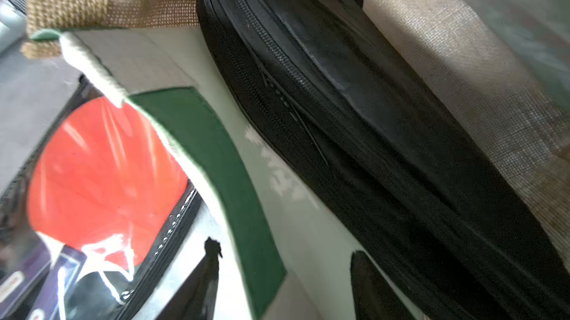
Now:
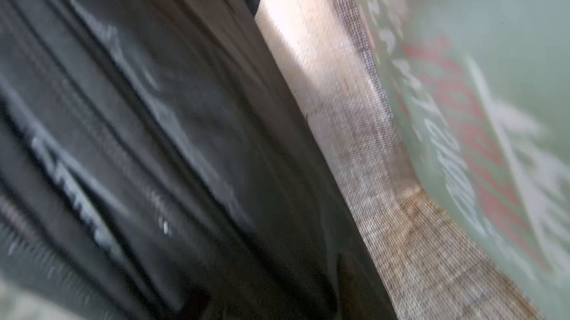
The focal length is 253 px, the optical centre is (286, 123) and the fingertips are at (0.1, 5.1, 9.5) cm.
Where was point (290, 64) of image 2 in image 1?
[399, 35]
